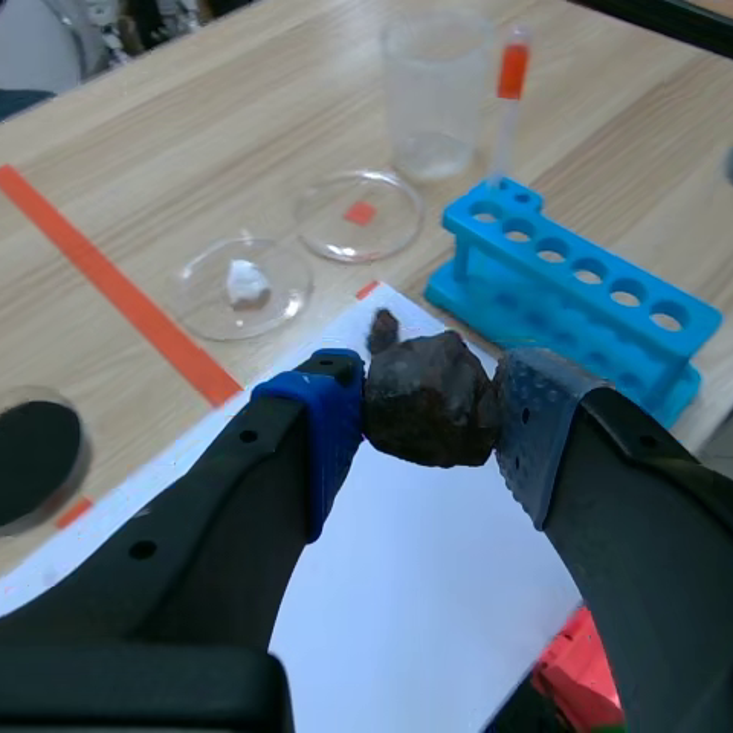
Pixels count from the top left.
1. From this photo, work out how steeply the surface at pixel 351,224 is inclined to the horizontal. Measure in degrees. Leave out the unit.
1
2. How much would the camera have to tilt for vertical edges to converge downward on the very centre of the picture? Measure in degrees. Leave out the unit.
36
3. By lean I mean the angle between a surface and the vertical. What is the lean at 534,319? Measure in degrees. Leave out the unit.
83
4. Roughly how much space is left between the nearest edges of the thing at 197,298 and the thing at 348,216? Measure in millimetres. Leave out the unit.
12
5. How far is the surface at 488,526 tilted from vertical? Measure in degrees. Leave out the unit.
89
